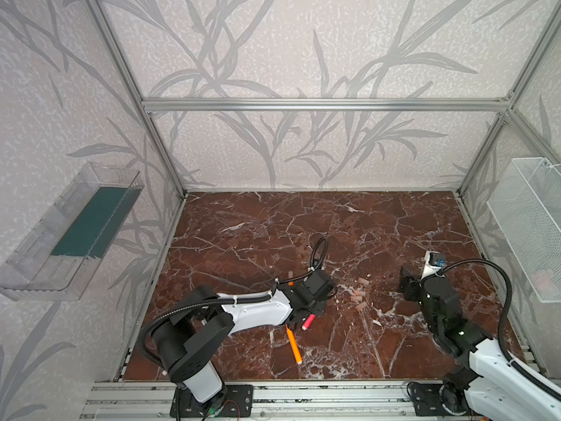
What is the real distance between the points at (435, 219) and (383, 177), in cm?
26.6
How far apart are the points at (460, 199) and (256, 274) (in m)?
0.892
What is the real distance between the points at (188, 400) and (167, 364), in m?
0.399
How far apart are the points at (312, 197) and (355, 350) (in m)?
0.612
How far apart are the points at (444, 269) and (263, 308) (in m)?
0.430
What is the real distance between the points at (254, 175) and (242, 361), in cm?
70.3
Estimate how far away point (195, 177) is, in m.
1.234
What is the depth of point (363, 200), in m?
1.214
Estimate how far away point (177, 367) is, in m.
0.436
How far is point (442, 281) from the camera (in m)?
0.647
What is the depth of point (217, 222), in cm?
113.7
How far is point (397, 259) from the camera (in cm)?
103.1
